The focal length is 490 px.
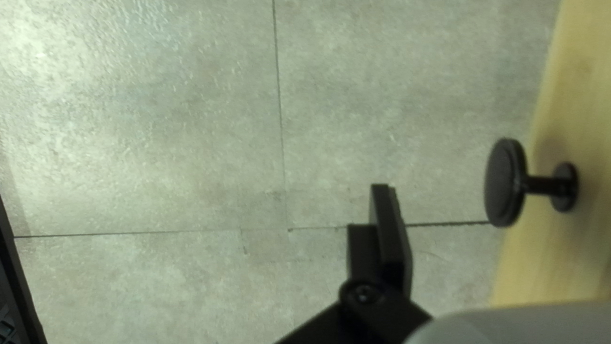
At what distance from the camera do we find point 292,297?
1.095 feet

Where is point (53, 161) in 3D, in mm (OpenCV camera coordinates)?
(-145, -6, 296)

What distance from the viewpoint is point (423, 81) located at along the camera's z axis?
27.6 cm

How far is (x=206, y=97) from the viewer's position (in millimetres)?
280

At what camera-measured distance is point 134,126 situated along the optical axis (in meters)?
0.287

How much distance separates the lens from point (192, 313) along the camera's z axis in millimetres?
339

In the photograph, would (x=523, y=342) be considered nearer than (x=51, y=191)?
Yes

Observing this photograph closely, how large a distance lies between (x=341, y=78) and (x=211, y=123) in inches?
3.04

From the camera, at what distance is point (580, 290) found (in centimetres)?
16.7

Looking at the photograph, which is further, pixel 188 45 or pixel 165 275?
pixel 165 275

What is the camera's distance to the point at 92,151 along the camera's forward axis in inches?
11.54

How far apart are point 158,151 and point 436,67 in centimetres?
16.5

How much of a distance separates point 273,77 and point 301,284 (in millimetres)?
138

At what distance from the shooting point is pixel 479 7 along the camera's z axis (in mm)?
260

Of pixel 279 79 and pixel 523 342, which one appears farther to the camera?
pixel 279 79

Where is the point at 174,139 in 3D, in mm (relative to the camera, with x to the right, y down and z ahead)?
(-74, -18, 290)

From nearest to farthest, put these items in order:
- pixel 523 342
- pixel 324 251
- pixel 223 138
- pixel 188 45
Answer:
pixel 523 342 → pixel 188 45 → pixel 223 138 → pixel 324 251

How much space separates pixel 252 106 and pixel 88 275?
6.22 inches

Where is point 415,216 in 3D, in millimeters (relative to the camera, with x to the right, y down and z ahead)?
(69, 28, 309)

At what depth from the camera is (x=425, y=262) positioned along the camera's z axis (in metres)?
0.322

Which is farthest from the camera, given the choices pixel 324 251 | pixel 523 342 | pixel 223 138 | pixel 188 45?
pixel 324 251

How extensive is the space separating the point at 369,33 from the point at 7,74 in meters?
0.194

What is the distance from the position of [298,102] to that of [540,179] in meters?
0.146
